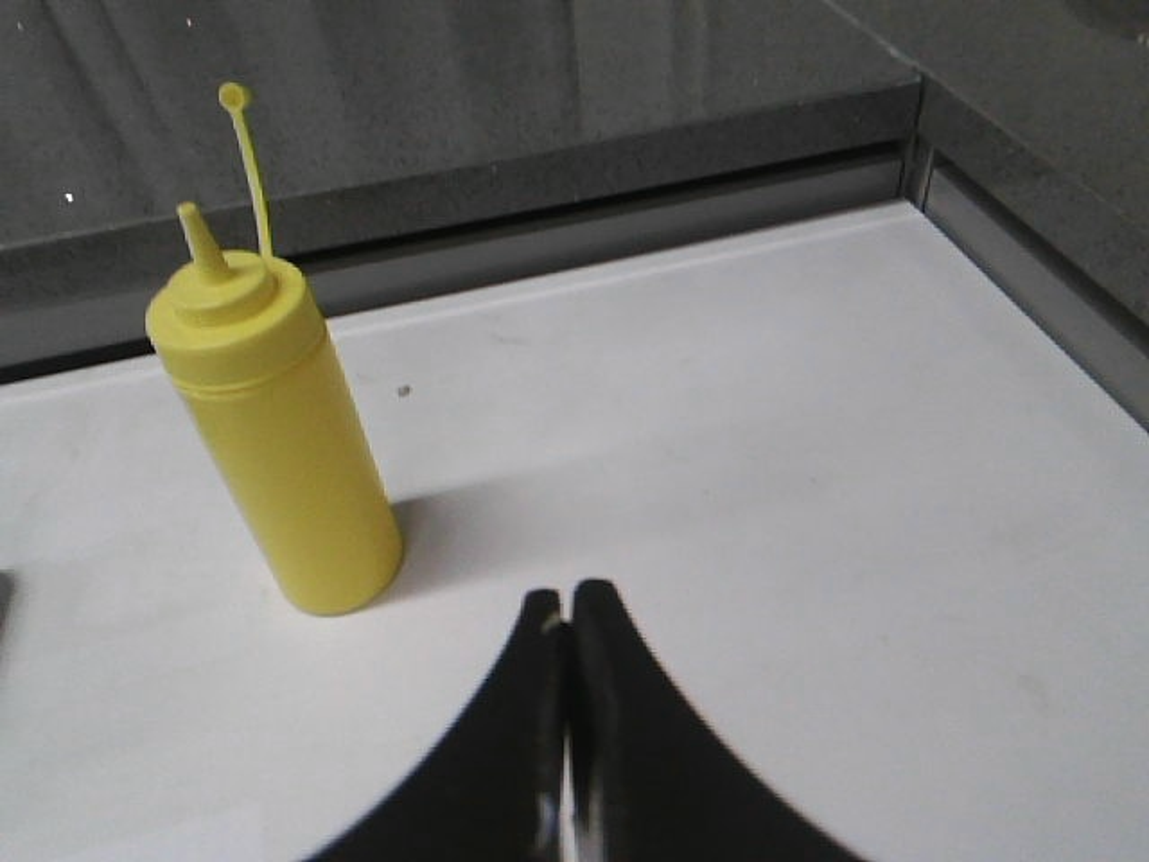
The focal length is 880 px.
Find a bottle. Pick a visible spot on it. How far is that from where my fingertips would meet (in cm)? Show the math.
Where the fingertips would meet: at (591, 653), depth ≈ 11.7 cm
Bottle: at (237, 327), depth ≈ 31.6 cm
Forward = object depth - fingertip depth = 31.6 - 11.7 = 19.9 cm
Right of the fingertips ≈ -12.1 cm
Down from the fingertips ≈ -6.1 cm
Straight-line distance = sqrt(forward^2 + right^2 + down^2) = sqrt(19.9^2 + (-12.1)^2 + (-6.1)^2) = 24.1 cm
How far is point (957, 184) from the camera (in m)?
0.590
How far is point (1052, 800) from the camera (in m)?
0.331
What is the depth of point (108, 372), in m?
0.578
